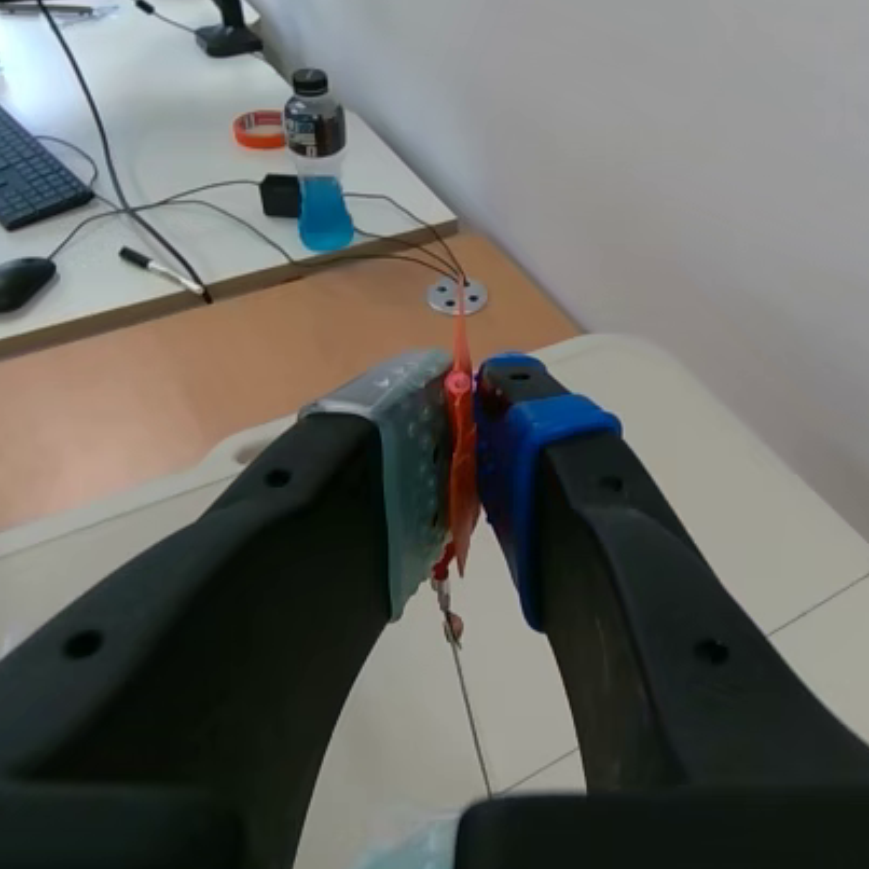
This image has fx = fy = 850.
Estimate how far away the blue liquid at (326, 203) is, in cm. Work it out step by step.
True span ~ 9.3 cm
Endpoints: (326, 177), (326, 251)
Span in the image = 251 - 177 = 74 px
Distance = focal length * true span / span in the image = 850 * 9.3 / 74 = 106.8 cm
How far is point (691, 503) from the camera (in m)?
0.546
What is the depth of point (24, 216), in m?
1.065
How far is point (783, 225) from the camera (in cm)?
69.3
